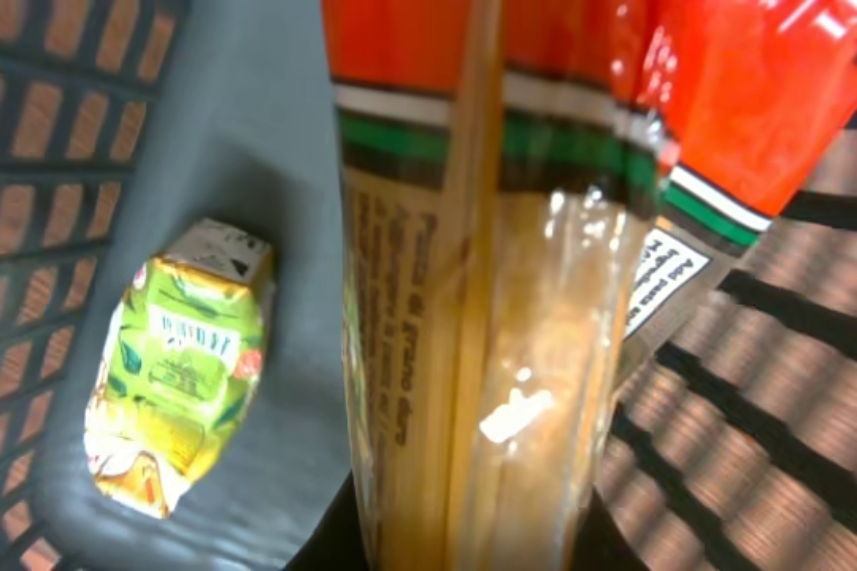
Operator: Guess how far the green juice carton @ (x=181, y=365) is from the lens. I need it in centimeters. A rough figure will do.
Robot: 22 centimeters
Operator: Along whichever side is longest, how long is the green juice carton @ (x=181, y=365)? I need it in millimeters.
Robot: 134 millimeters
